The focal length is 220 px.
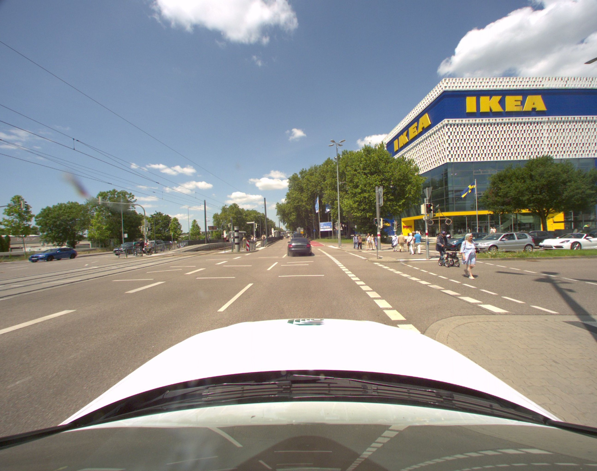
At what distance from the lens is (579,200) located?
26.4 meters

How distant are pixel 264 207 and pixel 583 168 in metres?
47.0

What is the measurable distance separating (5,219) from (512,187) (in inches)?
2575

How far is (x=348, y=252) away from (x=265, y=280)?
41.0 feet

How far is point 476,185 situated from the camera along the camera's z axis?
38009 mm

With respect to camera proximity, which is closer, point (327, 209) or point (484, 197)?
point (484, 197)

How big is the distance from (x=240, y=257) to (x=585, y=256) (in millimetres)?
20689

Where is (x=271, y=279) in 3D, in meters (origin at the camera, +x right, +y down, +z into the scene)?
(-1.08, 1.55, 7.75)

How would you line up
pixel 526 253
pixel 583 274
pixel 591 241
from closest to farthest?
1. pixel 583 274
2. pixel 526 253
3. pixel 591 241

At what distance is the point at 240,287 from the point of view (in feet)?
21.6

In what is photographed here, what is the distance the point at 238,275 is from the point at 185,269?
3746 millimetres

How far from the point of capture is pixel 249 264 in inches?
483

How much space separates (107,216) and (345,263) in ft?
235

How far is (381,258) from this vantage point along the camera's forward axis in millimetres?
12550

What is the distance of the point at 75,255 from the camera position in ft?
93.1

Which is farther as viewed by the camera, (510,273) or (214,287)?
(510,273)

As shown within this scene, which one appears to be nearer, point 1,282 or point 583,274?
point 583,274

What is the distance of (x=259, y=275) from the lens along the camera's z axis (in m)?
8.62

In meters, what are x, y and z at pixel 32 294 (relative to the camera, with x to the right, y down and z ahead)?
(-7.77, 1.71, 6.43)

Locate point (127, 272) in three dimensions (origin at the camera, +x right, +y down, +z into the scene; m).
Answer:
(-8.16, 1.77, 10.44)

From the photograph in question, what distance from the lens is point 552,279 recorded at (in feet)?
22.7

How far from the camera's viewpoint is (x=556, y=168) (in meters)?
25.5

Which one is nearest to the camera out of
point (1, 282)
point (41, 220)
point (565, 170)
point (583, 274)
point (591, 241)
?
point (583, 274)
